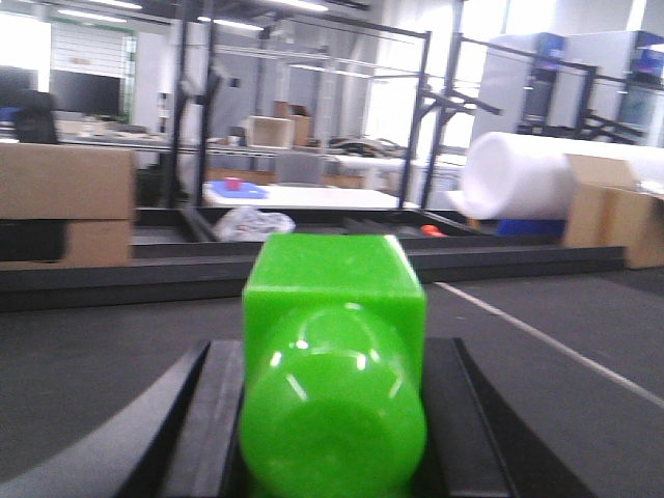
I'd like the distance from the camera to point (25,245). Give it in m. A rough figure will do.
~0.88 m
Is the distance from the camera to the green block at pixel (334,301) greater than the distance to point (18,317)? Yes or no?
no
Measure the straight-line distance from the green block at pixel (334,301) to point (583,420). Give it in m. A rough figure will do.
~0.80 m
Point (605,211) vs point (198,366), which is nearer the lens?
point (198,366)
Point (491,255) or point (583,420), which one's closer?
point (583,420)
